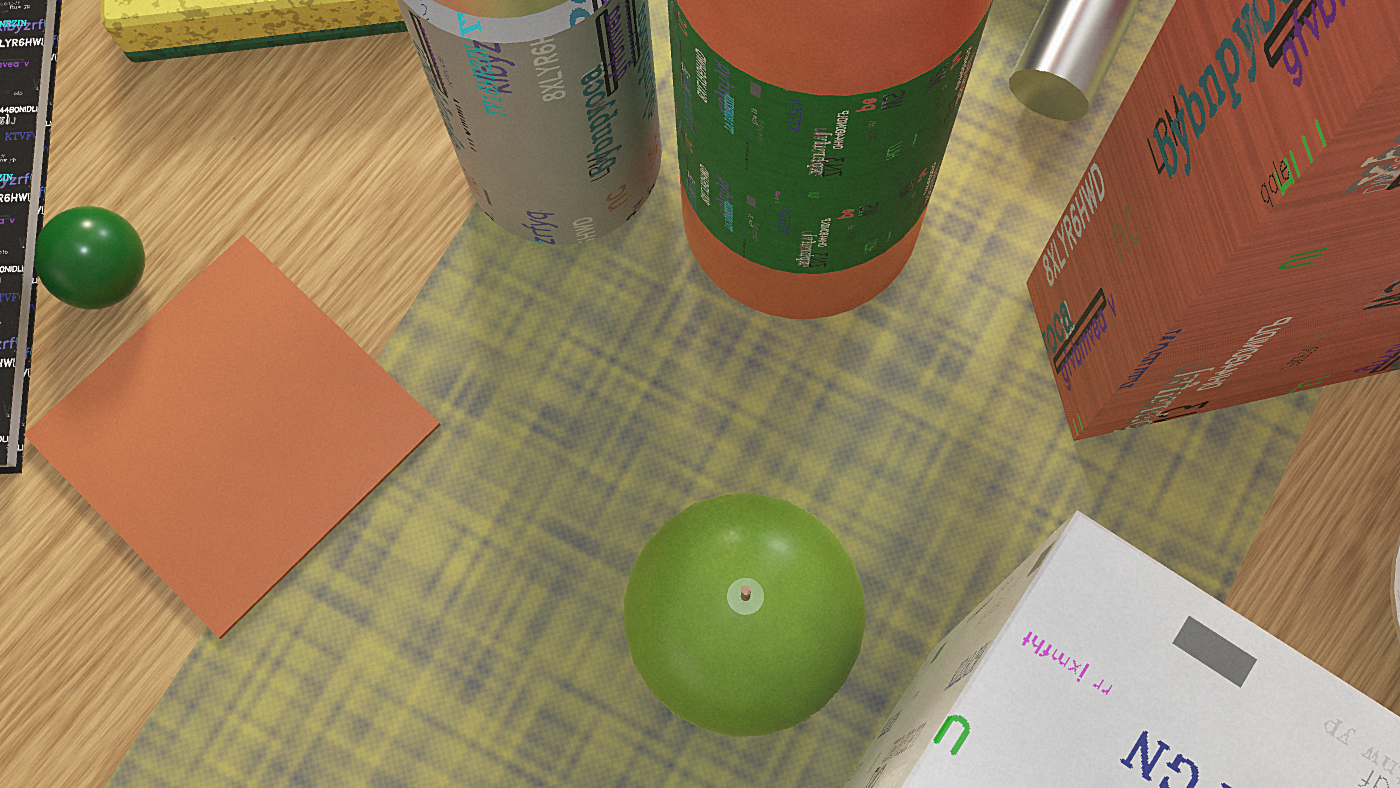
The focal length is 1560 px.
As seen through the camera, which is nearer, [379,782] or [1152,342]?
[1152,342]

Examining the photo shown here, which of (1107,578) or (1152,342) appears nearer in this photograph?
(1107,578)

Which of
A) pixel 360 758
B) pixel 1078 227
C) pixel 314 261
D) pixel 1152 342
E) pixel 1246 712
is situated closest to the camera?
pixel 1246 712

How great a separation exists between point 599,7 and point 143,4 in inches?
7.87

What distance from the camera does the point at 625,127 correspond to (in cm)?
43.1

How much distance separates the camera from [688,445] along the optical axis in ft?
1.55

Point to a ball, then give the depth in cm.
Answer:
(89, 257), 46.4 cm

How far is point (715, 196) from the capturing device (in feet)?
1.38

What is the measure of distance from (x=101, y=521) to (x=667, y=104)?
0.22m

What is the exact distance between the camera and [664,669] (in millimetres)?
406

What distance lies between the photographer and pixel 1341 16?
25.8 cm

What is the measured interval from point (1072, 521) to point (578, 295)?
0.25 metres

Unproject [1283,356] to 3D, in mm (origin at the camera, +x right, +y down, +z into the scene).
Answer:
(159, -10, 424)

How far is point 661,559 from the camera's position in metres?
0.41

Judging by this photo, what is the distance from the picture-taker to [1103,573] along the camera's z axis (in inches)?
10.34

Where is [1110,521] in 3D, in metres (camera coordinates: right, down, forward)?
(0.122, 0.038, 0.465)

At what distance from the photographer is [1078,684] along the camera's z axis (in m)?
0.26

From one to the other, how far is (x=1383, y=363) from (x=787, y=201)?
0.641ft
